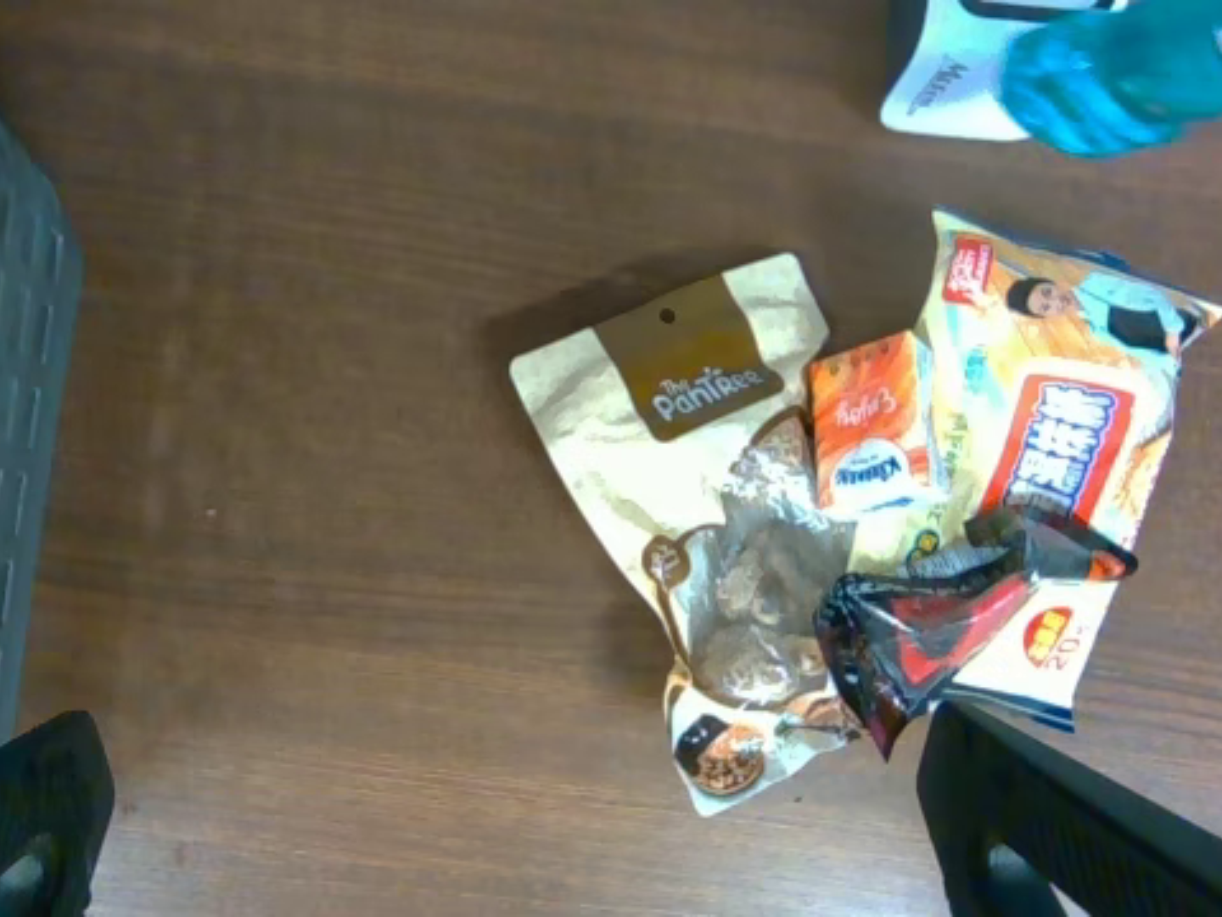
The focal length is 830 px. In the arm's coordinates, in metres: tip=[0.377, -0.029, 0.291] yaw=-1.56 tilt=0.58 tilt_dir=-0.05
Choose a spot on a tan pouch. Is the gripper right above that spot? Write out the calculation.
Tan pouch: pixel (686, 383)
Where the gripper would land: (492, 610)
Error right in the picture: about 0.085 m
Error up in the picture: about 0.103 m
Picture right, in the arm's axes = (cos(yaw), sin(yaw)) = (cos(-1.56), sin(-1.56)) = (0.011, -1.000)
Picture up, in the arm's axes = (-sin(yaw), cos(yaw)) = (1.000, 0.011)
Move = error right * picture right + error up * picture up = 0.085 * (0.011, -1.000) + 0.103 * (1.000, 0.011) = (0.104, -0.084) m
Target = tip + move = (0.377, -0.029) + (0.104, -0.084) = (0.481, -0.113) m
Length of the move = sqrt(0.104^2 + (-0.084)^2) = 0.134 m
Lined up (within 0.02 m)? 0.134 >= 0.02, so no
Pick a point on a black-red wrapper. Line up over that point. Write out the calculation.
Black-red wrapper: pixel (927, 635)
Where the gripper would land: (492, 610)
Error right in the picture: about 0.182 m
Error up in the picture: about -0.006 m
Picture right, in the arm's axes = (cos(yaw), sin(yaw)) = (cos(-1.56), sin(-1.56)) = (0.011, -1.000)
Picture up, in the arm's axes = (-sin(yaw), cos(yaw)) = (1.000, 0.011)
Move = error right * picture right + error up * picture up = 0.182 * (0.011, -1.000) + (-0.006) * (1.000, 0.011) = (-0.004, -0.182) m
Target = tip + move = (0.377, -0.029) + (-0.004, -0.182) = (0.373, -0.211) m
Length of the move = sqrt((-0.004)^2 + (-0.182)^2) = 0.182 m
Already lined up (within 0.02 m)? 0.182 >= 0.02, so no
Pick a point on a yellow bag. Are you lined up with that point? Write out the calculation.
Yellow bag: pixel (1052, 383)
Where the gripper would land: (492, 610)
Error right in the picture: about 0.240 m
Error up in the picture: about 0.101 m
Picture right, in the arm's axes = (cos(yaw), sin(yaw)) = (cos(-1.56), sin(-1.56)) = (0.011, -1.000)
Picture up, in the arm's axes = (-sin(yaw), cos(yaw)) = (1.000, 0.011)
Move = error right * picture right + error up * picture up = 0.240 * (0.011, -1.000) + 0.101 * (1.000, 0.011) = (0.104, -0.239) m
Target = tip + move = (0.377, -0.029) + (0.104, -0.239) = (0.481, -0.268) m
Length of the move = sqrt(0.104^2 + (-0.239)^2) = 0.261 m
Lined up (within 0.02 m)? 0.261 >= 0.02, so no
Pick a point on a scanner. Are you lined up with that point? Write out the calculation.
Scanner: pixel (948, 75)
Where the gripper would land: (492, 610)
Error right in the picture: about 0.208 m
Error up in the picture: about 0.249 m
Picture right, in the arm's axes = (cos(yaw), sin(yaw)) = (cos(-1.56), sin(-1.56)) = (0.011, -1.000)
Picture up, in the arm's axes = (-sin(yaw), cos(yaw)) = (1.000, 0.011)
Move = error right * picture right + error up * picture up = 0.208 * (0.011, -1.000) + 0.249 * (1.000, 0.011) = (0.251, -0.205) m
Target = tip + move = (0.377, -0.029) + (0.251, -0.205) = (0.628, -0.234) m
Length of the move = sqrt(0.251^2 + (-0.205)^2) = 0.324 m
Lined up (within 0.02 m)? 0.324 >= 0.02, so no
